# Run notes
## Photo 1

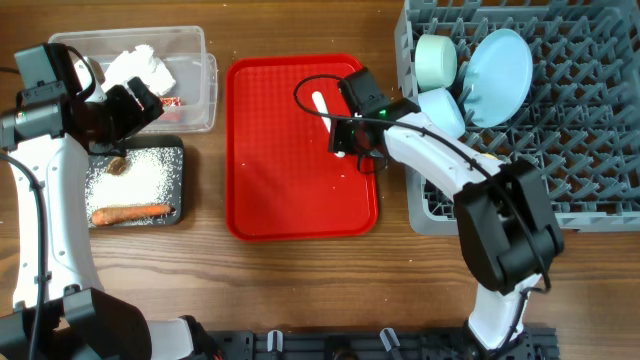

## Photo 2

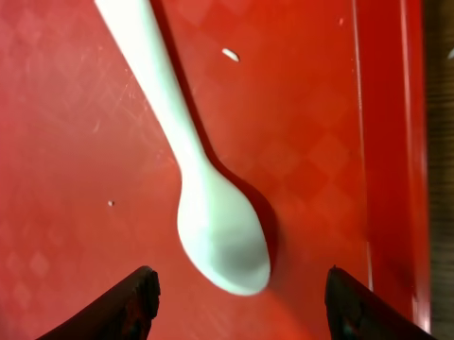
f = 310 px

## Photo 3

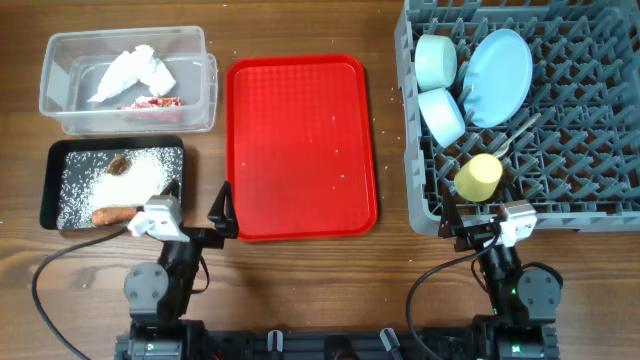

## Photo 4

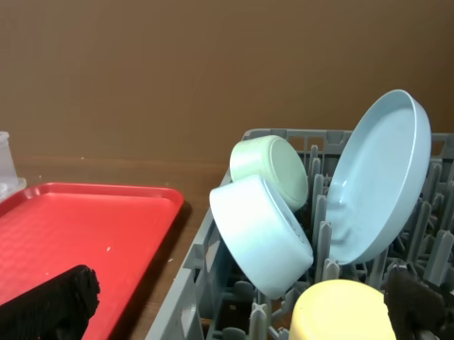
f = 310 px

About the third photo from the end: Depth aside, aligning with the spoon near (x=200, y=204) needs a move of 0.015 metres to the left and 0.009 metres up.
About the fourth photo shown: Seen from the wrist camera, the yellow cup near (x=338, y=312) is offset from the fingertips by 0.051 metres to the right.
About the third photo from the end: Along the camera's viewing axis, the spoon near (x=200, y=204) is 0.119 metres out.
